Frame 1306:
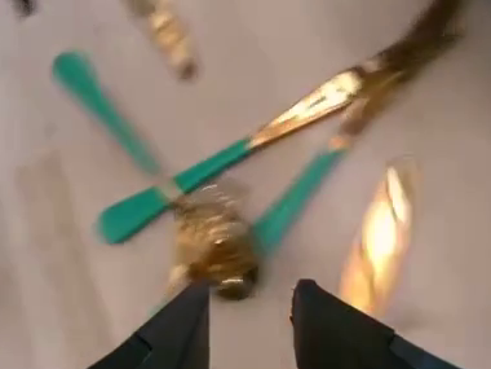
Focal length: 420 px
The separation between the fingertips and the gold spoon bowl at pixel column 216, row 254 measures 4.8 in.
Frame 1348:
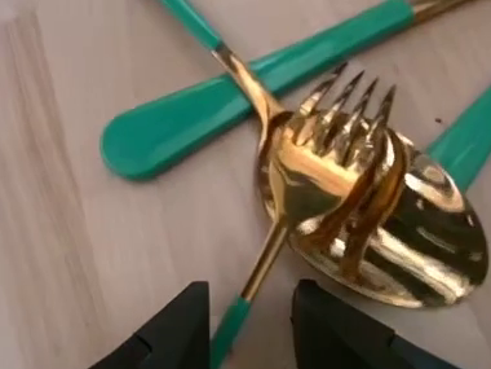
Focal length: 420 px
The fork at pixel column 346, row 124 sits 2.0 in from the gripper's fingertips.
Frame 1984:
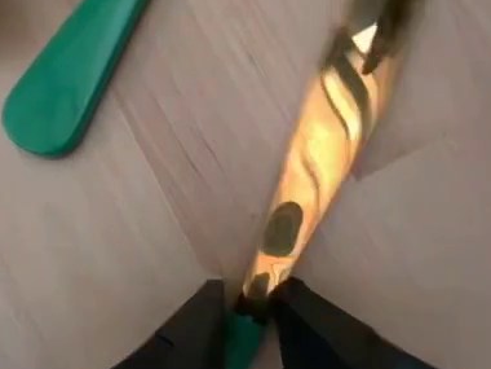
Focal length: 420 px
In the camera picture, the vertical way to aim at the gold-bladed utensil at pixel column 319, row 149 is up.
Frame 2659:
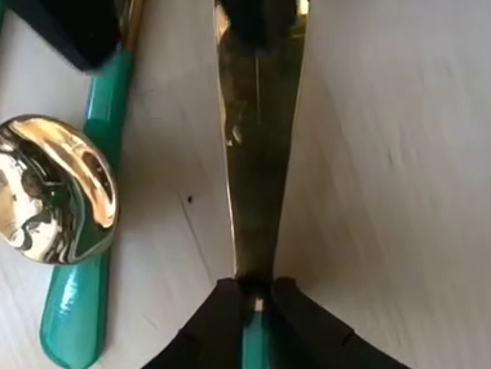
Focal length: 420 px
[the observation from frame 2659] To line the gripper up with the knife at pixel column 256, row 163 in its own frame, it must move 1.3 in up.
